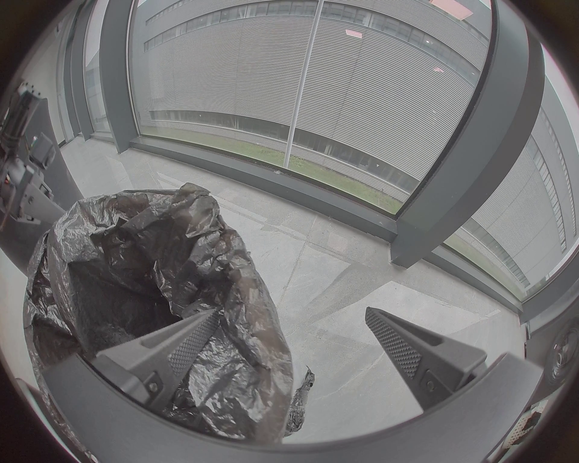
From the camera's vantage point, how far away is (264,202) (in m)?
0.462

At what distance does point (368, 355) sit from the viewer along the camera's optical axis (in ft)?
0.820

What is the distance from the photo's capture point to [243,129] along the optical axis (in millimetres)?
457

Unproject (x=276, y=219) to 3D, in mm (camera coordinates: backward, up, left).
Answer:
(-425, 36, 35)

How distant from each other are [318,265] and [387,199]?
305 mm

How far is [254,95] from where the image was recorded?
365mm

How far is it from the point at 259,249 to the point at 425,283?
49.5 centimetres

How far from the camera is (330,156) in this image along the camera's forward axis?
0.422 metres

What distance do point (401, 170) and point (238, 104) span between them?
1.728 ft

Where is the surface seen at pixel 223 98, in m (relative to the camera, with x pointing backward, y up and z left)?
(-0.393, 0.443, 0.215)

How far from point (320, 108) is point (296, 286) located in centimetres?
44.5

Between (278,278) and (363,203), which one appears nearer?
(278,278)

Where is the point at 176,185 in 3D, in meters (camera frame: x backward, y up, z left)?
(-0.461, 0.165, 0.389)

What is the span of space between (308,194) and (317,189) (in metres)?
0.048

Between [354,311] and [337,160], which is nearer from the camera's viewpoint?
[354,311]

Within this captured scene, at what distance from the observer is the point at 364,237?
1.437ft

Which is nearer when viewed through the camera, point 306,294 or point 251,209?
point 306,294

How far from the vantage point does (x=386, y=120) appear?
0.296 metres

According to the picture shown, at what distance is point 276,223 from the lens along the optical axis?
417 millimetres

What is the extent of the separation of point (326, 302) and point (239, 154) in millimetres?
552

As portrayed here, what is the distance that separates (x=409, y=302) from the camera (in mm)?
329
